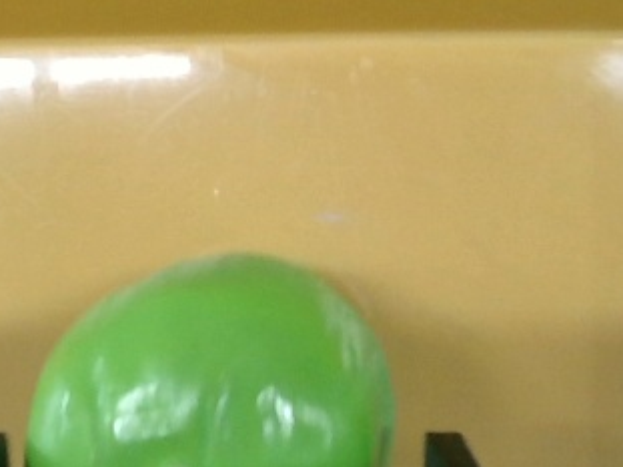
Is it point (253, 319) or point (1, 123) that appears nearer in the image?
point (253, 319)

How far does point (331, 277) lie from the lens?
0.651 feet

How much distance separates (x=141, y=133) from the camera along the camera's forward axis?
0.20m

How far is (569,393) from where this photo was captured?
0.20 meters

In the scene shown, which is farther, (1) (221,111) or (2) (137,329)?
(1) (221,111)

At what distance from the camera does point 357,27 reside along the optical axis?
0.634ft

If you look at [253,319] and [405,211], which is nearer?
[253,319]

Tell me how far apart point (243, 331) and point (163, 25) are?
9.2cm

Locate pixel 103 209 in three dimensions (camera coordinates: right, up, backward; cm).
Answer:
(-5.4, 0.6, -19.8)

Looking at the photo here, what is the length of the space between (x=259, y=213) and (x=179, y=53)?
0.151ft

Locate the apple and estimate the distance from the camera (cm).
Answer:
[209,433], 13.1 cm

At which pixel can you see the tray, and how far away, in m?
(209, 153), 0.197 m

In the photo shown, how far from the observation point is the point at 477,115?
0.643 feet

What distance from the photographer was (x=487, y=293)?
19.8cm

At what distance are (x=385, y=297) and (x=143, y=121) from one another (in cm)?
7.6

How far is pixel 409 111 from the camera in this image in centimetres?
19.6

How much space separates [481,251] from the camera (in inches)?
7.78

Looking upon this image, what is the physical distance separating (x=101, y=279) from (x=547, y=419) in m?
0.12

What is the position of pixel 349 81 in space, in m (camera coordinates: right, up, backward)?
(0.009, 0.039, -0.196)
